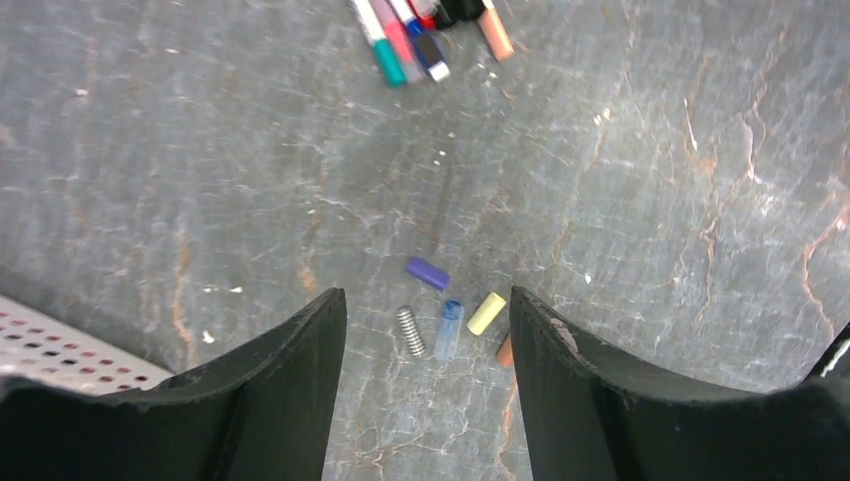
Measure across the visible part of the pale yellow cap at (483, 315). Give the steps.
Physical size ≈ 3.1 cm
Opposite edges: (472, 331), (499, 296)
Size in the image = sqrt((499 - 472)^2 + (331 - 296)^2) = 44 px
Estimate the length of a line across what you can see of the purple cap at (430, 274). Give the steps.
Physical size ≈ 3.1 cm
Opposite edges: (409, 262), (447, 284)
Size in the image = sqrt((447 - 409)^2 + (284 - 262)^2) = 44 px
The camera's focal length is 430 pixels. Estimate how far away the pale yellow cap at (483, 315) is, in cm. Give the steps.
Distance = focal length * physical size / size in the image = 430 * 3.1 / 44 = 30.3 cm
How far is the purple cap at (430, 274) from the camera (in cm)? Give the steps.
Distance = focal length * physical size / size in the image = 430 * 3.1 / 44 = 30.3 cm
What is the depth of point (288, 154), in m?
0.309
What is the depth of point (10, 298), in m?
0.349
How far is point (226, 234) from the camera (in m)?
0.322
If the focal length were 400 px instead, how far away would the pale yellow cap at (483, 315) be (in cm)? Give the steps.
Distance = focal length * physical size / size in the image = 400 * 3.1 / 44 = 28.2 cm
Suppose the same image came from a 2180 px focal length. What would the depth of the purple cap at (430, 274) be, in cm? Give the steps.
Distance = focal length * physical size / size in the image = 2180 * 3.1 / 44 = 153.6 cm
